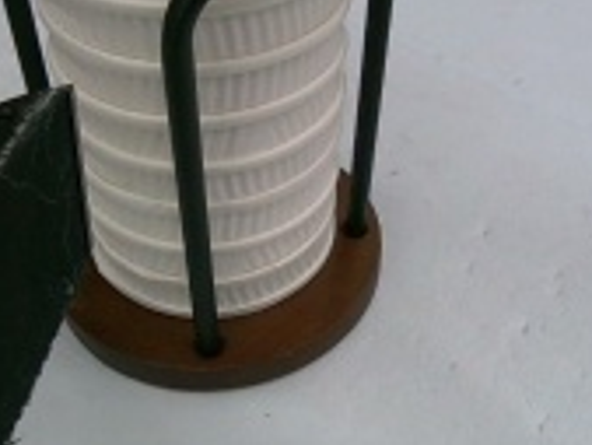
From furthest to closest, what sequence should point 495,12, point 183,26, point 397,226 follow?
point 495,12
point 397,226
point 183,26

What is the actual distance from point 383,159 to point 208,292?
121 mm

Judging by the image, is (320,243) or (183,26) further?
(320,243)

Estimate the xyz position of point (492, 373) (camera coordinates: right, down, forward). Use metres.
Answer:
(0.057, 0.043, 0.225)

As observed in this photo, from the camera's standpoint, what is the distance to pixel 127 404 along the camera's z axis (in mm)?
216

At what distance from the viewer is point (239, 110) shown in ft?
0.573

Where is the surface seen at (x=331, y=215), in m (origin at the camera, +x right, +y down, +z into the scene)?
(0.011, -0.002, 0.233)

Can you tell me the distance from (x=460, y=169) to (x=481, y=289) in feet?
0.197

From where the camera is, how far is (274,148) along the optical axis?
187 mm

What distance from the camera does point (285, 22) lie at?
0.165 m

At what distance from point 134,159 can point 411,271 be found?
0.108 m

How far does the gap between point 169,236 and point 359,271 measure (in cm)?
6.4

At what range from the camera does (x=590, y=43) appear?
1.178ft

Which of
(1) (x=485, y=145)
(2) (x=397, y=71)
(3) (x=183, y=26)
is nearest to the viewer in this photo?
(3) (x=183, y=26)

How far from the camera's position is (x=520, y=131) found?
30.9cm

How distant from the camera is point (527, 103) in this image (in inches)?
12.74

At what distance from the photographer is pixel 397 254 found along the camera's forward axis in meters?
0.259

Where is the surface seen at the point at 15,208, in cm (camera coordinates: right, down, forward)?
(-3.2, -0.2, 8.6)

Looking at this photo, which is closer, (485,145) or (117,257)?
(117,257)

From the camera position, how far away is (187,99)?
0.155 meters

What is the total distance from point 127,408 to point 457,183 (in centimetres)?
14.4

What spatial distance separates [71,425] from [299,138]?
3.98 inches
